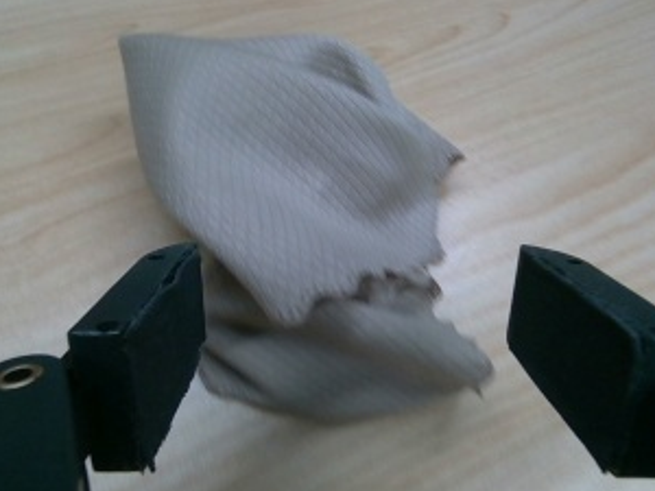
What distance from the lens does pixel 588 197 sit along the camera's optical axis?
0.637 ft

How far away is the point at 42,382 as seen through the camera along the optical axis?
0.062 meters

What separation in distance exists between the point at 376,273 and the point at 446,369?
0.031m

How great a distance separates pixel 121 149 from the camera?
0.185m

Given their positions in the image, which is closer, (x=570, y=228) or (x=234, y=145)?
(x=234, y=145)

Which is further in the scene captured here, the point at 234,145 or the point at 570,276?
the point at 234,145

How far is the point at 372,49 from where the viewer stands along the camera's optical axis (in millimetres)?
236

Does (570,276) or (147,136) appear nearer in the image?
(570,276)

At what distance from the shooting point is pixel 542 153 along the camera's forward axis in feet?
0.674

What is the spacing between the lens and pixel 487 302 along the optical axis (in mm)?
164

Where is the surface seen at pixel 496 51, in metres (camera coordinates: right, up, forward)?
(0.086, 0.099, 0.244)

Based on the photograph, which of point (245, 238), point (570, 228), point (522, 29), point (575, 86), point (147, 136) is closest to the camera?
point (245, 238)

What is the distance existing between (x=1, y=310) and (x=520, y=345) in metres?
0.149

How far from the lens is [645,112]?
0.227 metres

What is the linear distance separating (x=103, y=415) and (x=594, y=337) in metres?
0.077

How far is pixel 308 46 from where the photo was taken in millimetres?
173

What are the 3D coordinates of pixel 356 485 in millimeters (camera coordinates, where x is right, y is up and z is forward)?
(8, -65, 128)

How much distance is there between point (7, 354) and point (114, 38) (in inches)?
6.19

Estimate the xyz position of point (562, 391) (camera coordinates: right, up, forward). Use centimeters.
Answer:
(4.2, -2.6, 8.6)

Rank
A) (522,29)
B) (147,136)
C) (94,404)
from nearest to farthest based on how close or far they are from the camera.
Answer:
(94,404)
(147,136)
(522,29)

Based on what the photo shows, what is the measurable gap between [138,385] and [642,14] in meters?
0.332

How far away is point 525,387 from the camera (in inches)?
5.83

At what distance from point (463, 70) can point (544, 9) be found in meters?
0.083
